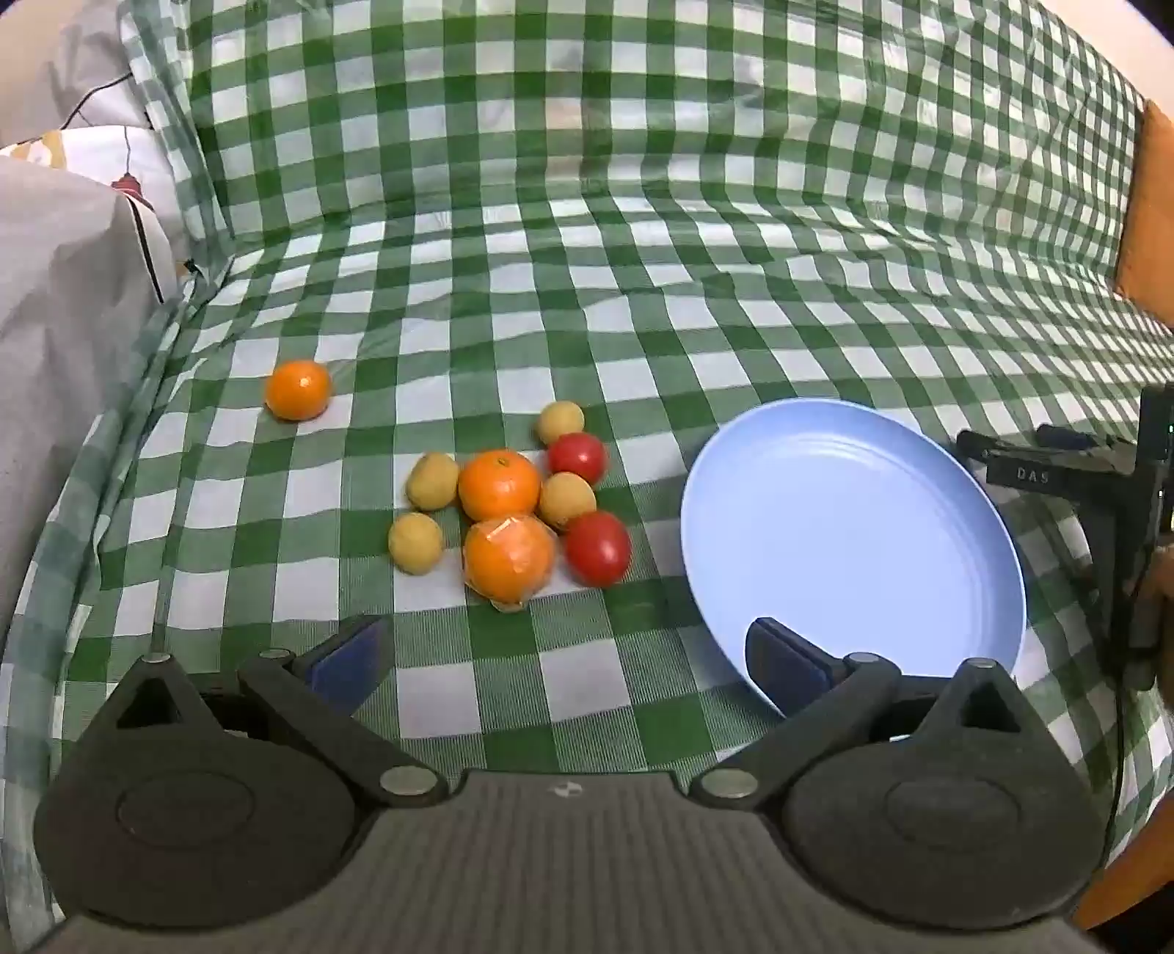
Q1. Were the wrist camera rolled upside down about its lens axis, would the red tomato at pixel (596, 544) show up to the right or left of the small yellow fruit at pixel (413, 538)?
A: left
B: right
A1. A: left

Q2. If the small yellow fruit at pixel (413, 538) tows the red tomato at pixel (596, 544) behind it, which way is the pair heading in the image, right or left?
A: left
B: right
A2. A: left

